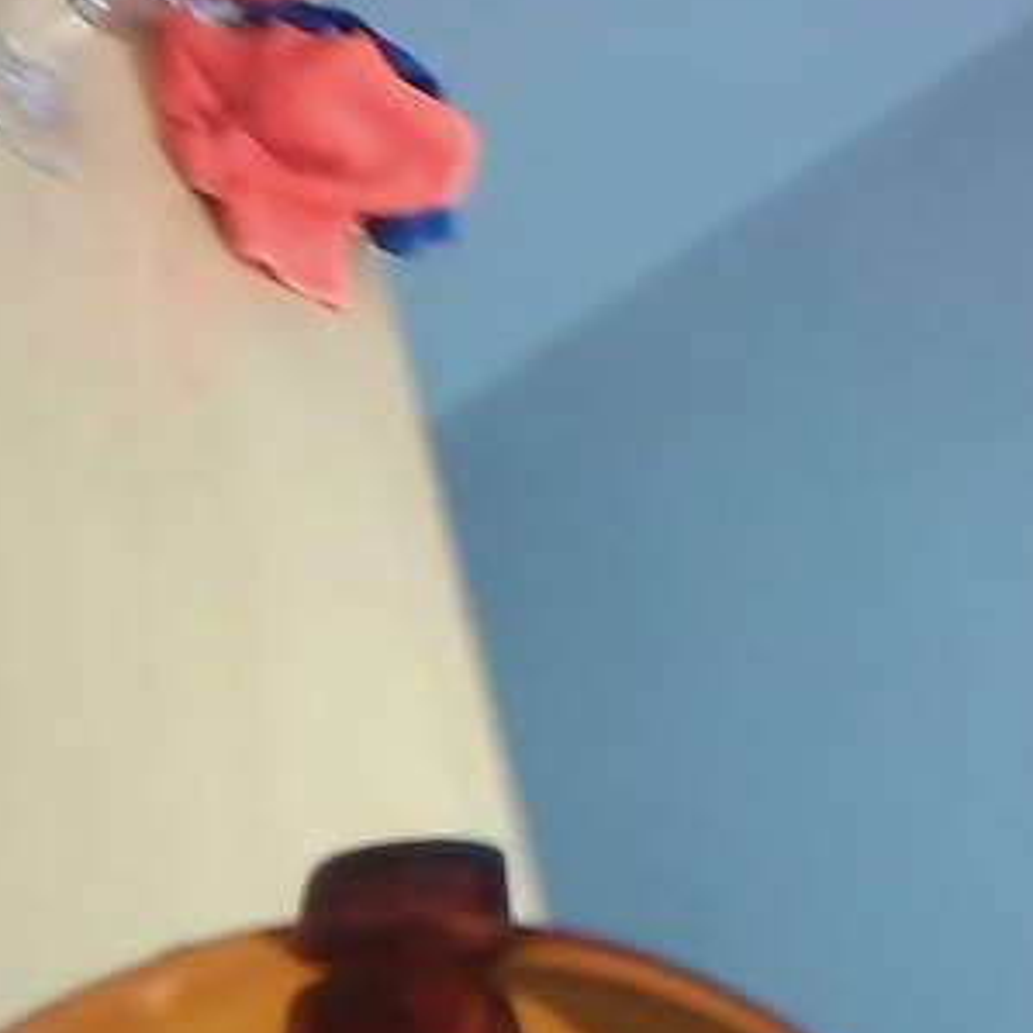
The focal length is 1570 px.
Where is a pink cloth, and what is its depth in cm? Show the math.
Position in the image: (291, 126)
Edges: (218, 220), (369, 40)
Span in pixels = sqrt((369 - 218)^2 + (220 - 40)^2) = 235 px
True span ≈ 11.8 cm
Distance = focal length * true span / span in pixels = 1570 * 11.8 / 235 = 78.8 cm
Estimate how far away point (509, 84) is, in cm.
209.7
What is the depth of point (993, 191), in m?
2.155
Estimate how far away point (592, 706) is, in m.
2.172
